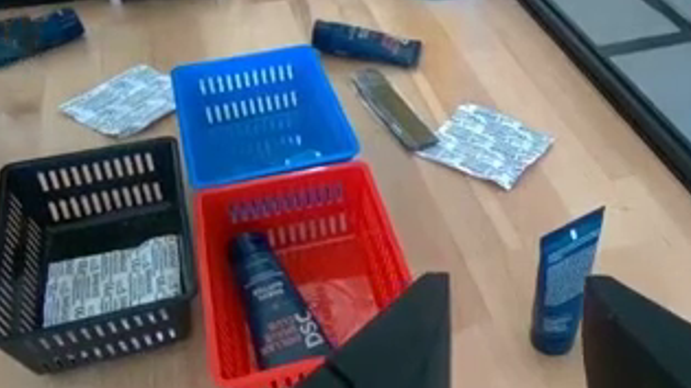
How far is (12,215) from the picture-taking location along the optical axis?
48.9 cm

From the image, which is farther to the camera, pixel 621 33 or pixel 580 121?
pixel 621 33

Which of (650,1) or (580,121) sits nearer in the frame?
(580,121)

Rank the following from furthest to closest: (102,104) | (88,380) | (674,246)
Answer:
1. (102,104)
2. (674,246)
3. (88,380)

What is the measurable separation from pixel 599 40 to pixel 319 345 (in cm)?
212.9

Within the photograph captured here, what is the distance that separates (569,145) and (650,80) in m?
1.723

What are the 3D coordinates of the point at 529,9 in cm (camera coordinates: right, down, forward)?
(19.8, -19.8, 74.1)

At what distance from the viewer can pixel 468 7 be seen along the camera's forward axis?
75.7cm

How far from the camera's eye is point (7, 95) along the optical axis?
2.204 feet

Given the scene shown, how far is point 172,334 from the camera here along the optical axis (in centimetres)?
44.5

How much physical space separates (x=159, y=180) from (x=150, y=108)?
126 millimetres

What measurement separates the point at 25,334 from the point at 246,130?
0.253m

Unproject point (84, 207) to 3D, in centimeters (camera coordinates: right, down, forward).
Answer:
(-18.0, 0.9, 53.3)

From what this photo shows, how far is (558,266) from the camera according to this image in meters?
0.377

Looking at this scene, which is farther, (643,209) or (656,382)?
(643,209)

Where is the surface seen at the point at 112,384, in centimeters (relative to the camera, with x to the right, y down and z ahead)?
(-13.2, 11.0, 43.9)

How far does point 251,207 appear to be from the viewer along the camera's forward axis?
0.482m

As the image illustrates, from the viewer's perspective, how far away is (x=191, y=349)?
0.453m

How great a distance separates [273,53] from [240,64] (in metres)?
0.027

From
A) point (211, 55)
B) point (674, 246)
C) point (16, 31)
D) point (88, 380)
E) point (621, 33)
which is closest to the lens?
point (88, 380)

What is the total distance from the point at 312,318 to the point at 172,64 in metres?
0.354

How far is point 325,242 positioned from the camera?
0.506 meters

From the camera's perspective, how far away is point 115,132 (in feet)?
2.030
